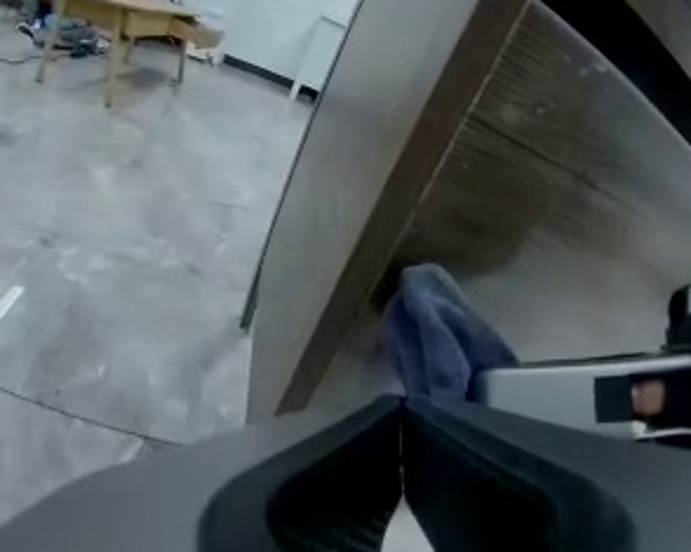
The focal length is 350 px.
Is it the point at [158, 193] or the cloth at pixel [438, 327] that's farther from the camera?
The point at [158, 193]

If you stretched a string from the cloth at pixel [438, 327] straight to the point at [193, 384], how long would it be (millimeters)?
595 mm

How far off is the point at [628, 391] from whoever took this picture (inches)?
4.7 in

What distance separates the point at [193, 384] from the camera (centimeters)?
63.4 cm

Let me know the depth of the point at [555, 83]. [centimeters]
13.2 cm

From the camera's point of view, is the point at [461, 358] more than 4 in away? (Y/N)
Y

